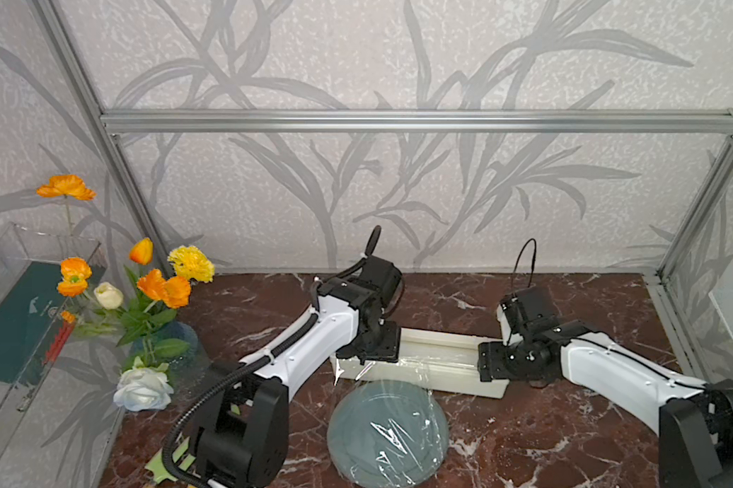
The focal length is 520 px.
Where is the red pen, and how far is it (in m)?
(62, 337), 0.708 m
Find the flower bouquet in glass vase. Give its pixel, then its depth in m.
(148, 321), 0.854 m
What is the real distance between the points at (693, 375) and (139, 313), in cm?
105.9
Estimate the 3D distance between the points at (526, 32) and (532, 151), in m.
0.229
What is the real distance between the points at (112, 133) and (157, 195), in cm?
16.3
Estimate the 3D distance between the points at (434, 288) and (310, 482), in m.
0.521
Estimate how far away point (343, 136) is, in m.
1.007
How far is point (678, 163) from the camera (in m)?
1.058
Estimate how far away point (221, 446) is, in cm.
55.9
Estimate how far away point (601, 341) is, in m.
0.667
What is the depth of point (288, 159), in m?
1.043
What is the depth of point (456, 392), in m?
1.020
